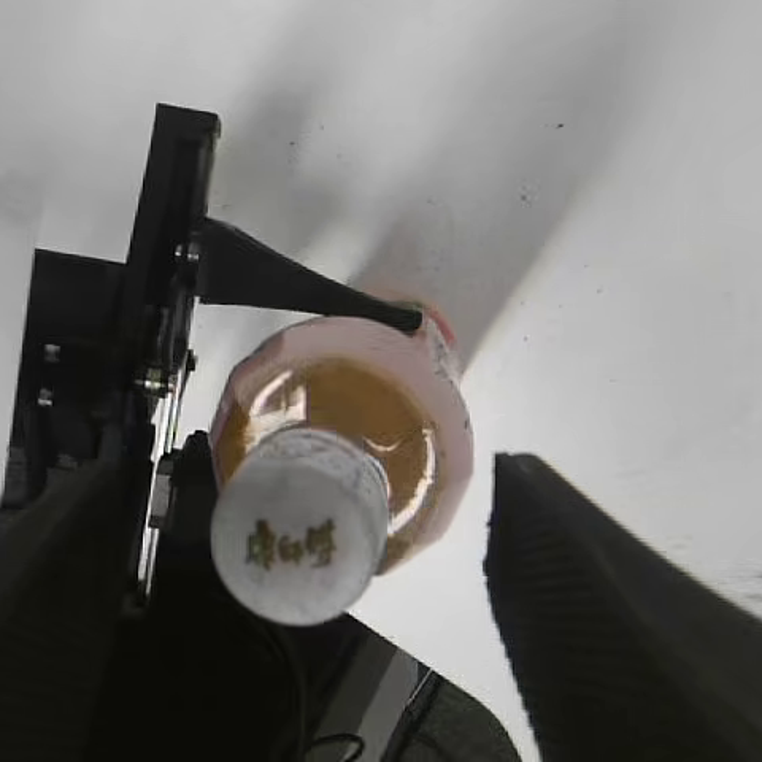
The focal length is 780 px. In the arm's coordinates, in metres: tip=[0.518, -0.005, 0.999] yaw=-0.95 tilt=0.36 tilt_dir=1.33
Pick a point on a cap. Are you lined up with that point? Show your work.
Cap: pixel (297, 545)
Going straight down, the gripper lands at: (315, 503)
Error right in the image ≈ -0.002 m
Error up in the image ≈ -0.007 m
Image right, in the arm's axes = (cos(yaw), sin(yaw)) = (cos(-0.95), sin(-0.95)) = (0.582, -0.813)
Image up, in the arm's axes = (-sin(yaw), cos(yaw)) = (0.813, 0.582)
Move = error right × image right + error up × image up = -0.002 × (0.582, -0.813) + (-0.007) × (0.813, 0.582) = (-0.007, -0.002) m
Target = tip + move = (0.518, -0.005) + (-0.007, -0.002) = (0.511, -0.007) m
Distance to move = √((-0.007)² + (-0.002)²) = 0.007 m
Lined up (within 0.02 m)? 0.007 < 0.02, so yes
